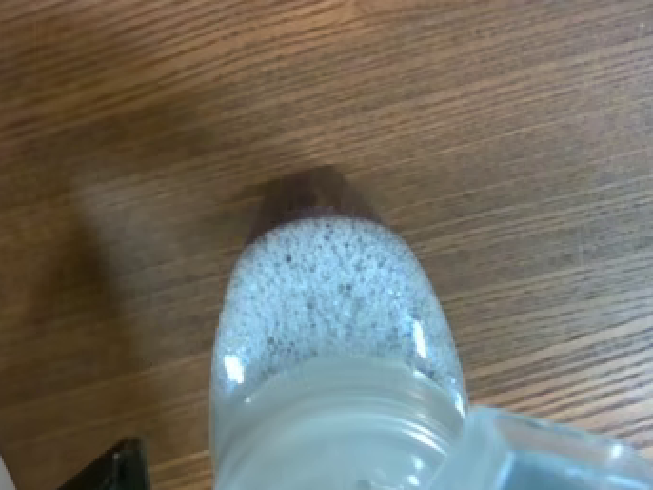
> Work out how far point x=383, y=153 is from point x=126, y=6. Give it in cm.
About 9.1 centimetres, straight-line.
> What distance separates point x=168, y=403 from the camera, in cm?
Approximately 21.5 centimetres.
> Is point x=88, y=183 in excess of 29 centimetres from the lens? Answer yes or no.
no
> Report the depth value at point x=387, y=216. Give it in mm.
The camera is 205 millimetres from point x=387, y=216.
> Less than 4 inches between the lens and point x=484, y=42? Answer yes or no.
no
